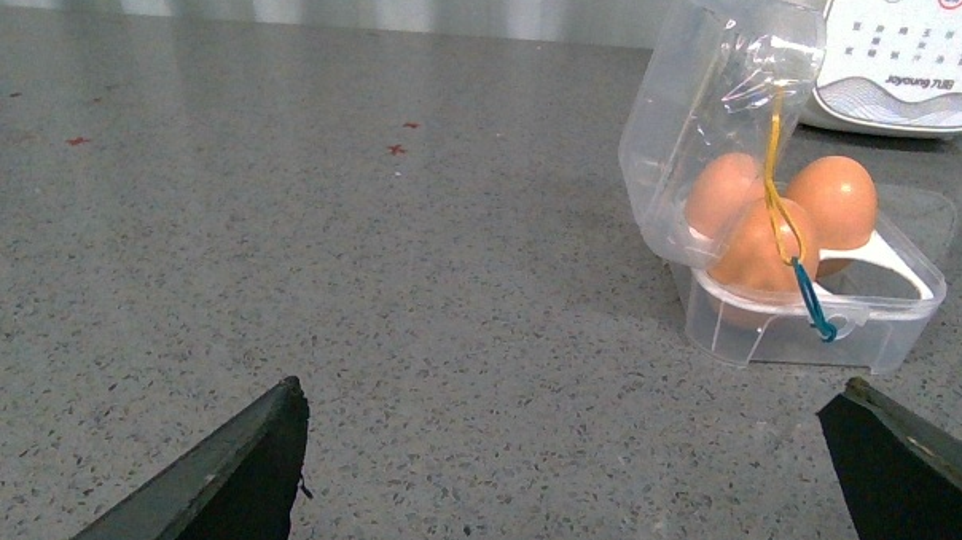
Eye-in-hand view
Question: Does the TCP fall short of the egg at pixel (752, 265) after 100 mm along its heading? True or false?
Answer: True

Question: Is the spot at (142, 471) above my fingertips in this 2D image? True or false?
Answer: False.

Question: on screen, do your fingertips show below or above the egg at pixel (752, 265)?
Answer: In the shot, the fingertips are below the egg at pixel (752, 265).

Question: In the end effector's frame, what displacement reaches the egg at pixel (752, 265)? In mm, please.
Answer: The gripper should go 85 mm right, 52 mm down and 135 mm forward.

